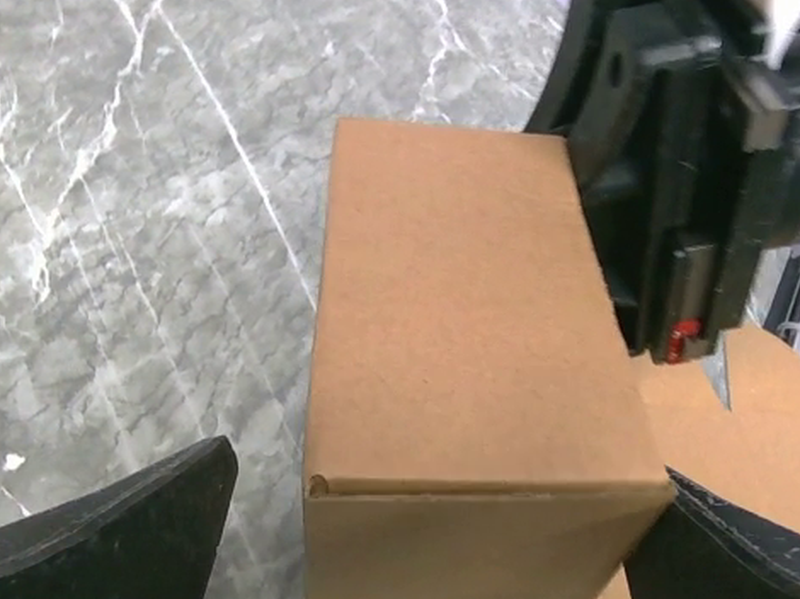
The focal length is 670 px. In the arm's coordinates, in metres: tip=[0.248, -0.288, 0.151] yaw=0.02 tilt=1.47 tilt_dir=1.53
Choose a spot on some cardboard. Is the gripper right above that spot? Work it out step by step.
Cardboard: at (487, 479)
Going straight down, the gripper lands at: (419, 459)
Error right in the picture: about -0.006 m, ignoring height (the point only appears right of the landing spot because of the viewpoint)
Error up in the picture: about -0.022 m
Picture right, in the arm's axes = (cos(yaw), sin(yaw)) = (cos(0.02), sin(0.02)) = (1.000, 0.020)
Picture up, in the arm's axes = (-sin(yaw), cos(yaw)) = (-0.020, 1.000)
Move = error right * picture right + error up * picture up = -0.006 * (1.000, 0.020) + (-0.022) * (-0.020, 1.000) = (-0.006, -0.022) m
Goal = tip + move = (0.248, -0.288) + (-0.006, -0.022) = (0.242, -0.310) m
Length of the move = sqrt((-0.006)^2 + (-0.022)^2) = 0.023 m
Lined up (within 0.02 m)? 0.023 >= 0.02, so no
